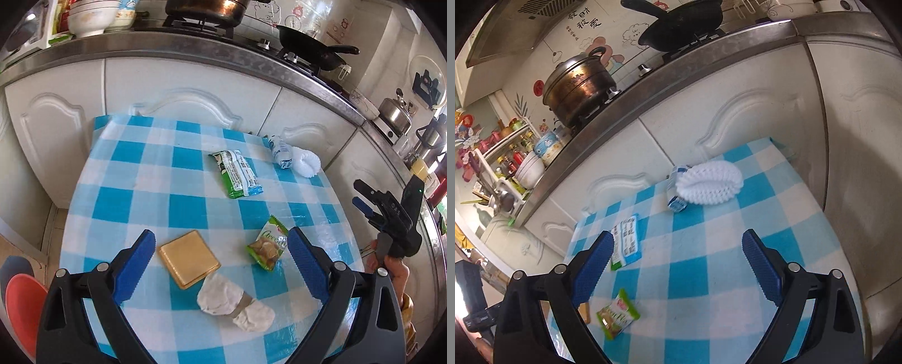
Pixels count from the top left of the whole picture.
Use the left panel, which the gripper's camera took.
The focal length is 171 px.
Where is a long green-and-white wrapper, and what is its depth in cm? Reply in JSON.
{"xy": [236, 173], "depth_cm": 31.0}
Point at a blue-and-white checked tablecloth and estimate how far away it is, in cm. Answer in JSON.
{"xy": [134, 179], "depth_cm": 24.6}
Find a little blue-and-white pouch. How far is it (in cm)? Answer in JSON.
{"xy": [280, 152], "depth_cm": 37.6}
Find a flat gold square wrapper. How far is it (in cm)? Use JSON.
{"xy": [189, 259], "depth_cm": 19.3}
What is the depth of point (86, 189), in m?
0.203
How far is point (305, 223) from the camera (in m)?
0.308
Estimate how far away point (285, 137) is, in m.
0.493
